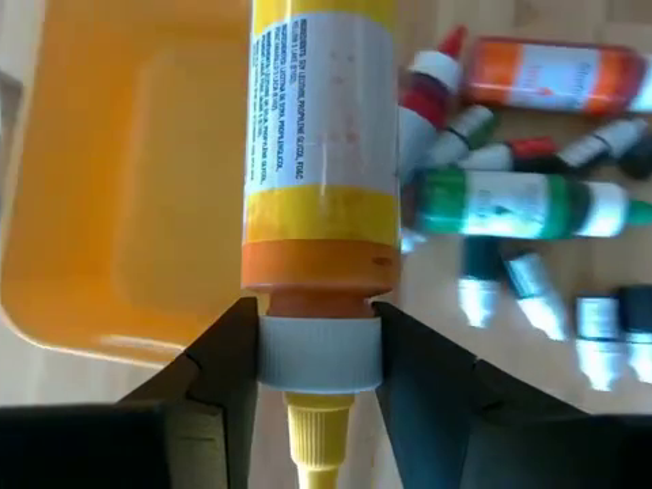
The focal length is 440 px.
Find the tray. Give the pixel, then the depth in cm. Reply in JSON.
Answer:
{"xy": [82, 273], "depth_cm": 25.6}

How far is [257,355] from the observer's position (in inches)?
3.48

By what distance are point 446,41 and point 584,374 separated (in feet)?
0.65

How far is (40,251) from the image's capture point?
0.22 meters

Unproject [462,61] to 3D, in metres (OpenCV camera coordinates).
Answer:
(0.082, -0.111, 0.275)

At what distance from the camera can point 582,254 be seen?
0.840ft

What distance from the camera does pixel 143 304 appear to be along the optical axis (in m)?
0.27

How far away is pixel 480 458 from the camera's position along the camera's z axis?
2.55 inches

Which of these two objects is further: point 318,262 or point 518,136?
point 518,136

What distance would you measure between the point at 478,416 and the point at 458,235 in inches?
8.20

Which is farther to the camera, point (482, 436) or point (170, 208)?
point (170, 208)

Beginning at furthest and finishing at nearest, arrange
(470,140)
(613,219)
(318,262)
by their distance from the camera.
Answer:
(470,140), (613,219), (318,262)

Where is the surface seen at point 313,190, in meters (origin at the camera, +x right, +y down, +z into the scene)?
(-0.003, -0.011, 0.090)

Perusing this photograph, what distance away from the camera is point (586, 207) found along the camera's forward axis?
0.23m

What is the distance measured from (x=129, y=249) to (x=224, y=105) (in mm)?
113

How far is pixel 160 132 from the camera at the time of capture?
286 mm

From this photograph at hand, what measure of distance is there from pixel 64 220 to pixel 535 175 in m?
0.26

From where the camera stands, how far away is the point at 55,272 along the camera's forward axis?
0.774 feet
